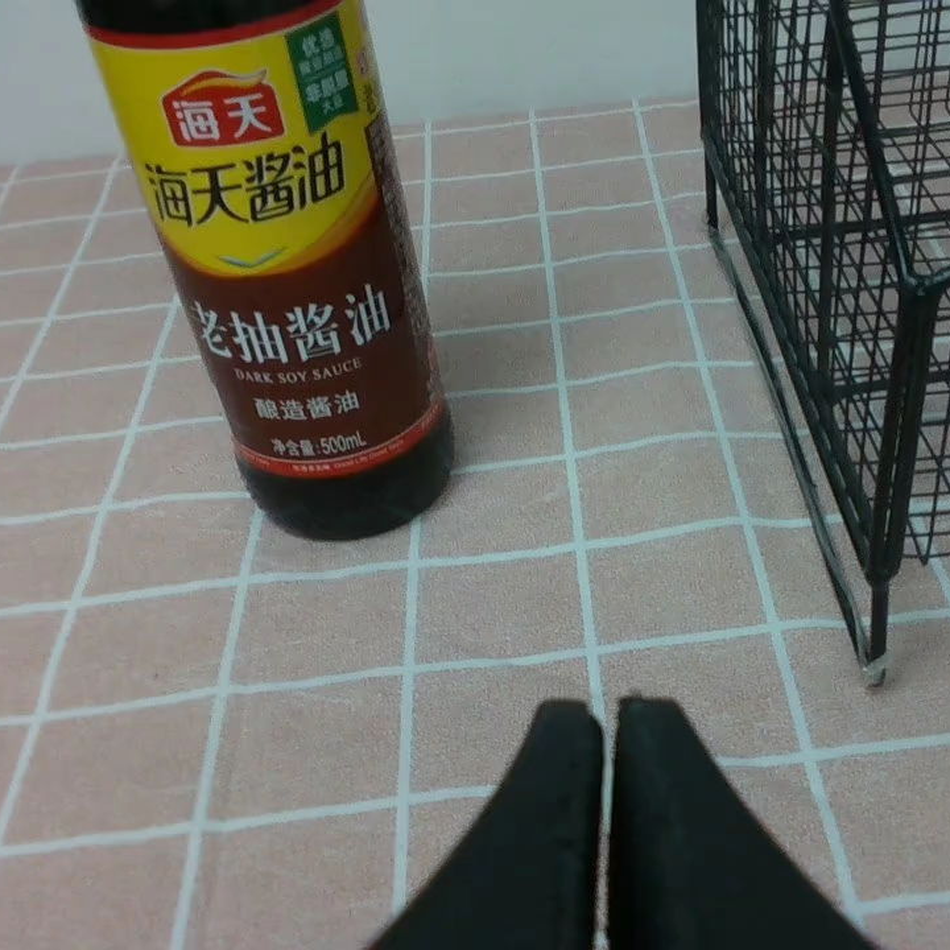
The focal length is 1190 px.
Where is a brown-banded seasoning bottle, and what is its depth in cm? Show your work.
Location: (286, 292)
Edge pixels: (175, 285), (405, 206)
Size in pixels = √((405 - 175)² + (285 - 206)²) = 243 px
True size ≈ 6.5 cm
Depth = focal length × true size / size in pixels = 1190 × 6.5 / 243 = 31.8 cm
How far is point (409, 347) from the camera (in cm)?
35.0
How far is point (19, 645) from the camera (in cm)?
35.5
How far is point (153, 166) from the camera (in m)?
0.29
